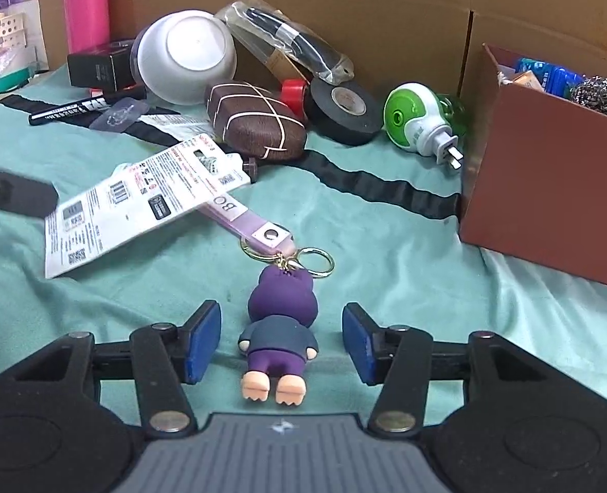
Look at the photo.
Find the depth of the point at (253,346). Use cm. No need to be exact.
13 cm
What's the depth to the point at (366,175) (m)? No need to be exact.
0.28 m
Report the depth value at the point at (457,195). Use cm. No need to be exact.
27 cm
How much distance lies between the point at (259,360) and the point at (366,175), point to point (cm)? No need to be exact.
19 cm
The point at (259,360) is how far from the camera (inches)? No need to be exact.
5 in
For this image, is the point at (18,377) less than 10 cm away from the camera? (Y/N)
Y
